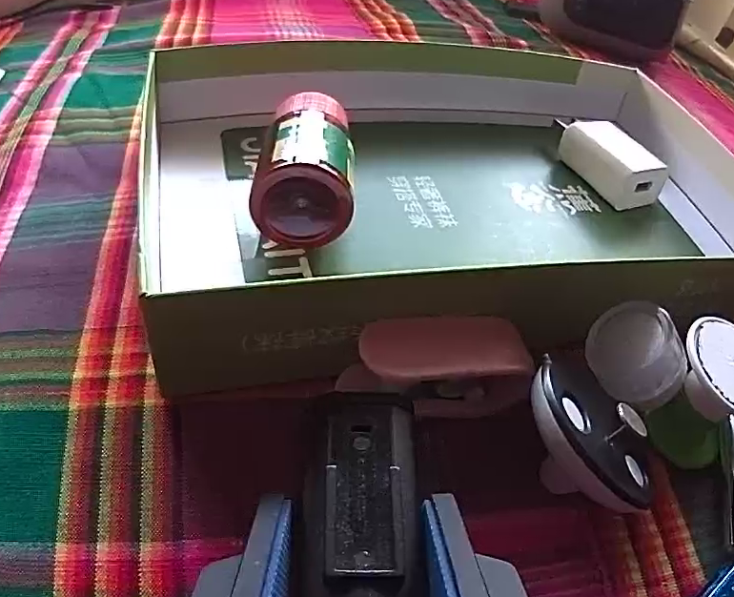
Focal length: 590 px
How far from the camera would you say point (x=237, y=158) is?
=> 22.0 centimetres.
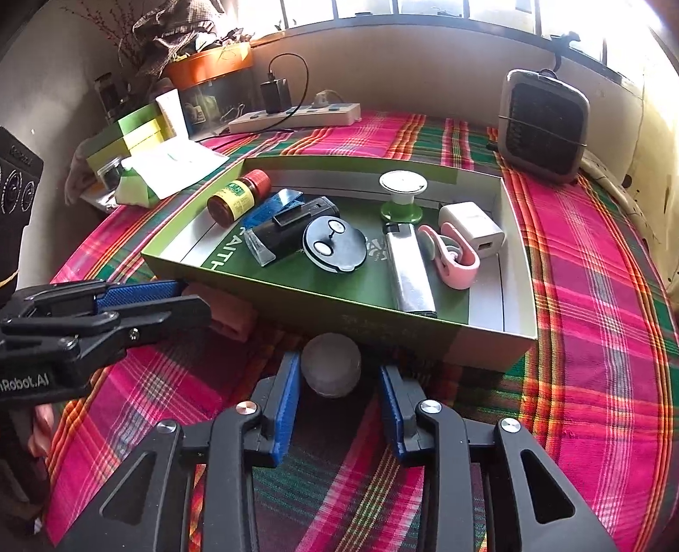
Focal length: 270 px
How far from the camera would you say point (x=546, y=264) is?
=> 16.3 centimetres.
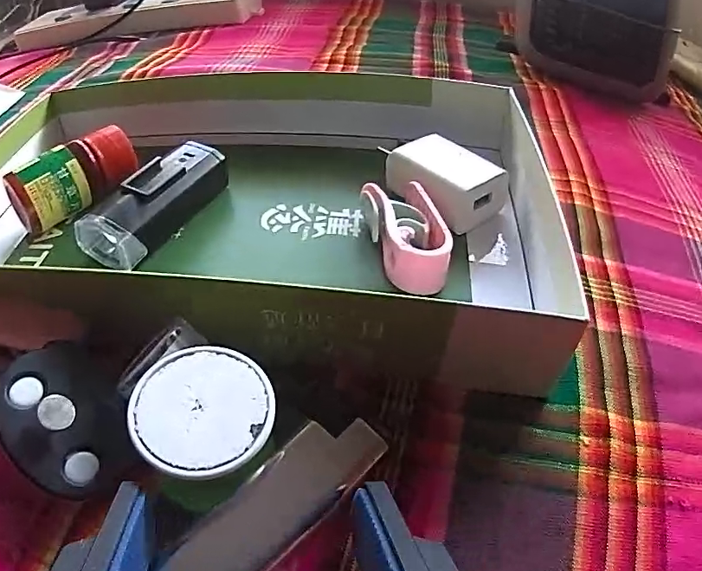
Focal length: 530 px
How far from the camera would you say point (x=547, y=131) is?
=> 28.7 centimetres.
